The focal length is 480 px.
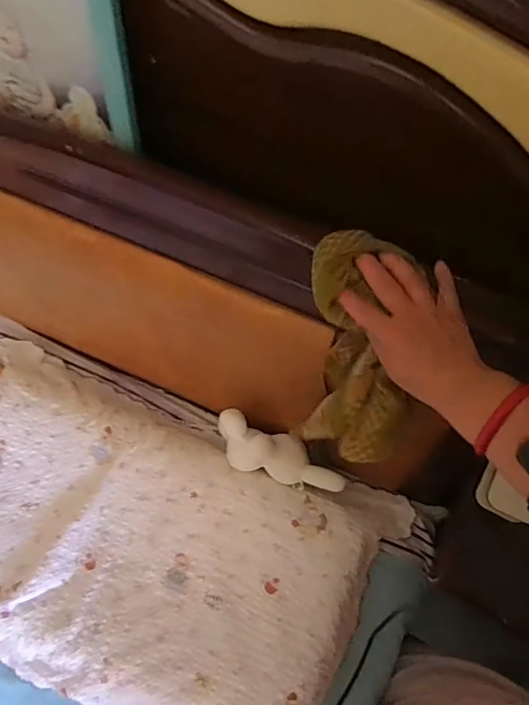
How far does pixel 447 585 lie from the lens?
24.36 inches

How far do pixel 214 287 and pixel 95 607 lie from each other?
0.43 metres

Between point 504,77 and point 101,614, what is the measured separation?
68.8 centimetres

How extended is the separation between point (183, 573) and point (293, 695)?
0.20 meters

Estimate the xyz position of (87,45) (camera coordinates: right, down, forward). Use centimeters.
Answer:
(-16.7, -28.6, 49.2)

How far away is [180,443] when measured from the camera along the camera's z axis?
2.220 ft

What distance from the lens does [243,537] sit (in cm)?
60.6

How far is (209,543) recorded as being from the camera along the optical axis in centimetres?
60.9

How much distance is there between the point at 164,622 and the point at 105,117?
589mm

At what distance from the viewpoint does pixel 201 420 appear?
0.75m

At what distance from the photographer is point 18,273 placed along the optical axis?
67.1 cm

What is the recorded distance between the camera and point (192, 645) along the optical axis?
55.9cm

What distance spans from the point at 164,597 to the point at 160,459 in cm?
17.7

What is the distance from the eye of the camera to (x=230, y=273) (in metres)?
0.56

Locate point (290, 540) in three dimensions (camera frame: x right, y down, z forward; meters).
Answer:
(0.034, 0.244, 0.599)

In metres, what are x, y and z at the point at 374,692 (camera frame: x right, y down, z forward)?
(0.155, 0.478, 0.630)

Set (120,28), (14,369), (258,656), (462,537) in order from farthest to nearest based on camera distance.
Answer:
(14,369)
(462,537)
(258,656)
(120,28)

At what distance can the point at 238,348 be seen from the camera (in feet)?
2.00

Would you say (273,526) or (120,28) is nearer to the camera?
(120,28)

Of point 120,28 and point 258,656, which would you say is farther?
point 258,656

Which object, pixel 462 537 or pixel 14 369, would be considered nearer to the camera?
pixel 462 537

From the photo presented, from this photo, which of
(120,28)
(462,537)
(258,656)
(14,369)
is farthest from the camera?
(14,369)

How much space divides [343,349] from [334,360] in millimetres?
16
